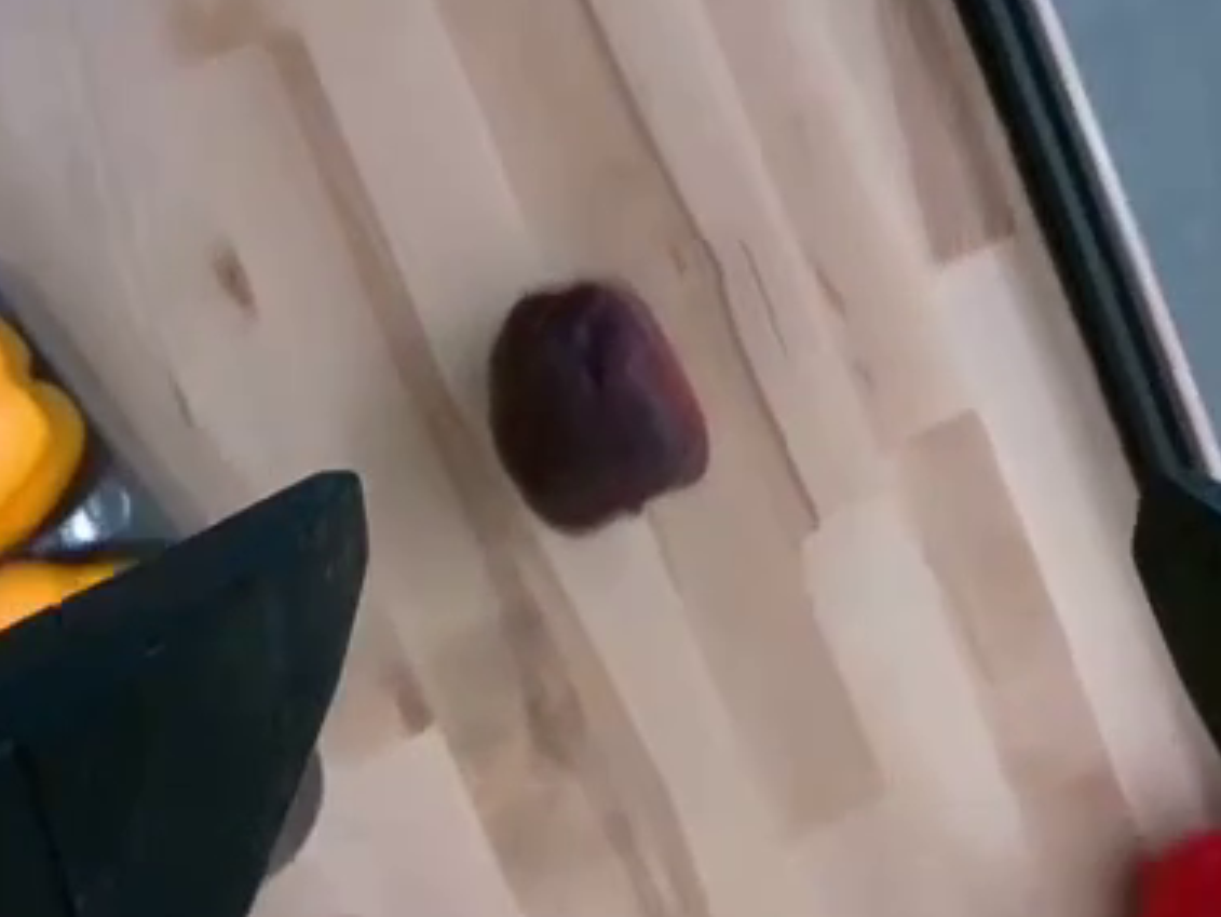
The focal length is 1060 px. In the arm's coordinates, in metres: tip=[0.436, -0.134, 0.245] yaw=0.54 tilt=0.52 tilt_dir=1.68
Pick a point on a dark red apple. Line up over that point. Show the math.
Dark red apple: pixel (594, 403)
Going straight down, the gripper lands at: (553, 496)
Gap right in the picture ≈ 0.010 m
Gap up in the picture ≈ 0.027 m
Picture right, in the arm's axes = (cos(yaw), sin(yaw)) = (cos(0.54), sin(0.54)) = (0.858, 0.514)
Picture up, in the arm's axes = (-sin(yaw), cos(yaw)) = (-0.514, 0.858)
Move = gap right · picture right + gap up · picture up = 0.010 · (0.858, 0.514) + 0.027 · (-0.514, 0.858) = (-0.005, 0.028) m
New position = tip + move = (0.436, -0.134) + (-0.005, 0.028) = (0.431, -0.106) m
Length of the move = √((-0.005)² + 0.028²) = 0.028 m
Already lined up (within 0.02 m)? 0.028 ≥ 0.02, so no
